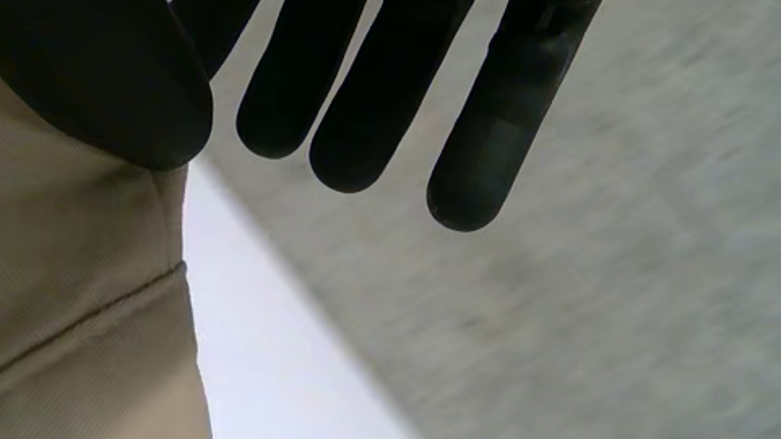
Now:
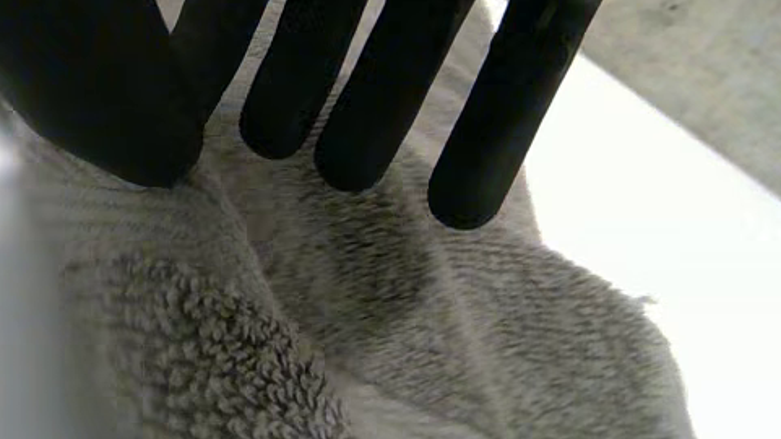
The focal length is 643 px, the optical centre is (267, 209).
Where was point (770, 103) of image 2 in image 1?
[375, 282]
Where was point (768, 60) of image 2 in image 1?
[379, 240]
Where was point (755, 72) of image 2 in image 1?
[368, 248]
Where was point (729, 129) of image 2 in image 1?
[339, 299]
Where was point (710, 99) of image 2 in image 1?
[327, 265]
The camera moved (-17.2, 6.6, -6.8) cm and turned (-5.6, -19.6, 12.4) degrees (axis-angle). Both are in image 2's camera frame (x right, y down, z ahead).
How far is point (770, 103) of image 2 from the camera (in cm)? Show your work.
Match in image 1: (375, 282)
Lens distortion: too large to triangulate
Depth by eye ≈ 58.4 cm
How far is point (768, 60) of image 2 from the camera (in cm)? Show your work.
Match in image 1: (379, 240)
Lens distortion: too large to triangulate
Depth by eye ≈ 57.6 cm
